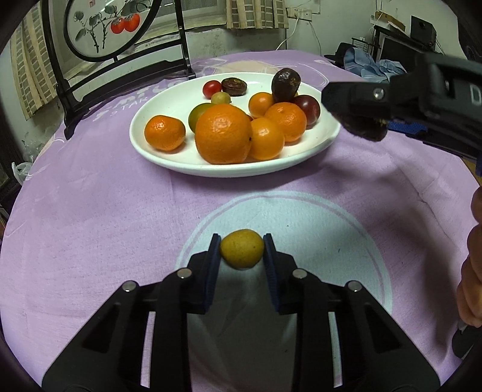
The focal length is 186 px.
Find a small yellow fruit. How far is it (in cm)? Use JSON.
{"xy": [241, 252], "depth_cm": 10.3}
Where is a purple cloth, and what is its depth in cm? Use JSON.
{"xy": [105, 211], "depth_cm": 14.6}
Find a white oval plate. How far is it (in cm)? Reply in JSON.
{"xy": [169, 154], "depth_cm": 17.2}
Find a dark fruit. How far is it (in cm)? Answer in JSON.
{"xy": [365, 131], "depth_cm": 7.9}
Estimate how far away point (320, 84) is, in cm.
29.4
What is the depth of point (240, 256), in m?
0.103
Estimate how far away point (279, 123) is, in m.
0.161
